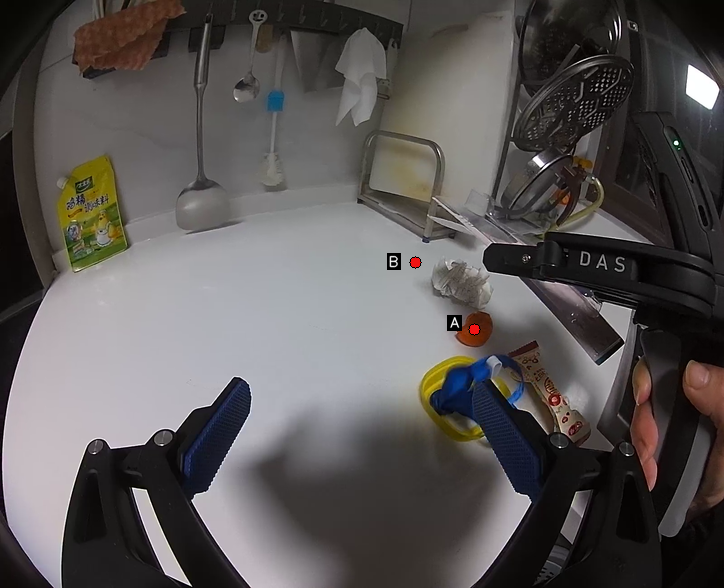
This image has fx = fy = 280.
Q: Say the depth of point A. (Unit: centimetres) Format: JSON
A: {"value_cm": 25.6}
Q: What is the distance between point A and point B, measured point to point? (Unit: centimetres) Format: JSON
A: {"value_cm": 16.7}
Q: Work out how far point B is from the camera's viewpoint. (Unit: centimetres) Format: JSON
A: {"value_cm": 39.5}
